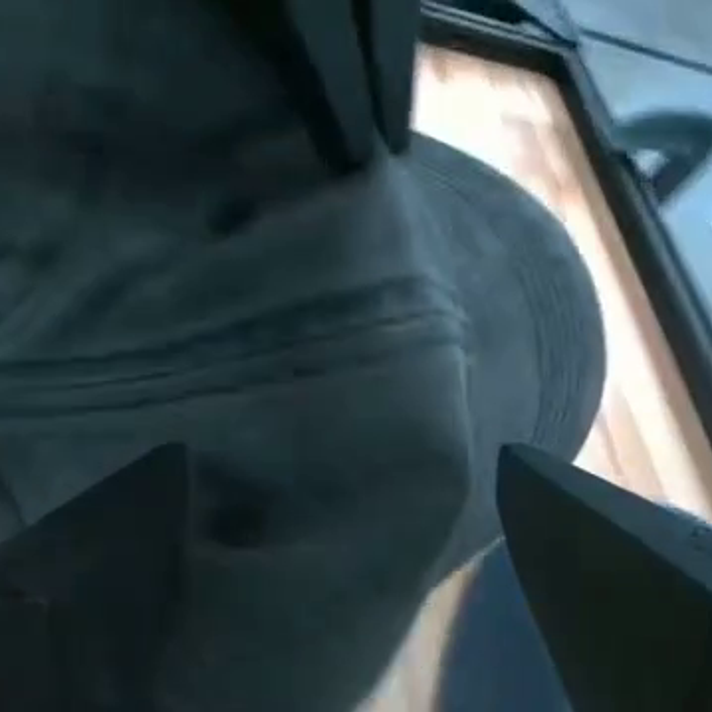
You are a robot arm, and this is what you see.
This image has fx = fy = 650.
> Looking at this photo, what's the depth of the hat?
~11 cm
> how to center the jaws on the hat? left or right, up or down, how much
left 2 cm; up 3 cm
